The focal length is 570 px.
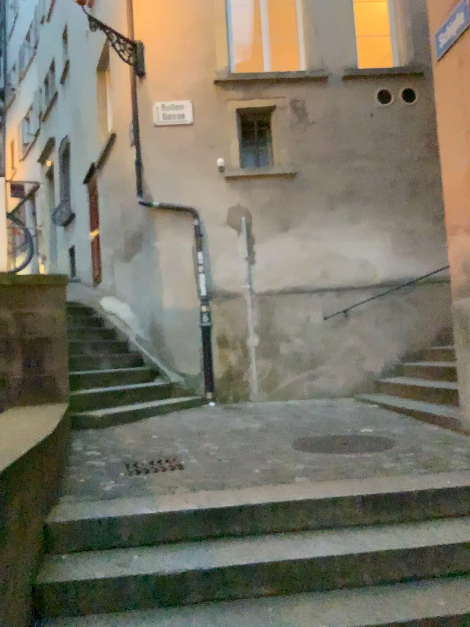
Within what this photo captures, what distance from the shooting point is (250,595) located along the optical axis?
2372 mm

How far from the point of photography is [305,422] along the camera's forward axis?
4.96m

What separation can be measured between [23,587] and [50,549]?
0.37 metres

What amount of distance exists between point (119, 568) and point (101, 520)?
1.14 feet

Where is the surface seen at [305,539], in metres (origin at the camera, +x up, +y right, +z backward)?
(-1.02, 0.32, -2.58)

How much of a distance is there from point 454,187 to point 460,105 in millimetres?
565

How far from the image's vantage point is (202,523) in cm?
273

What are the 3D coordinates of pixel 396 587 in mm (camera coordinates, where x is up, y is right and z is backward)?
(-1143, 674, -2385)

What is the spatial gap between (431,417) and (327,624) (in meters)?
2.87

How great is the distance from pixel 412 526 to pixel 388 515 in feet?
0.41

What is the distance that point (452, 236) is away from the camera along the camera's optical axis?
4230 mm

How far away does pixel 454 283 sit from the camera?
4278 mm

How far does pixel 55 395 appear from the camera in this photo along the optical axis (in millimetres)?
4837

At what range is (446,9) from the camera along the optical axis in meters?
4.10

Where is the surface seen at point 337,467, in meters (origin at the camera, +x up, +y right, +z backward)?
(-0.88, 0.59, -3.28)

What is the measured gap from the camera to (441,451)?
11.6ft

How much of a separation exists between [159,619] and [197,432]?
2.55 meters

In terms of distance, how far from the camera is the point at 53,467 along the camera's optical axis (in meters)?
2.76
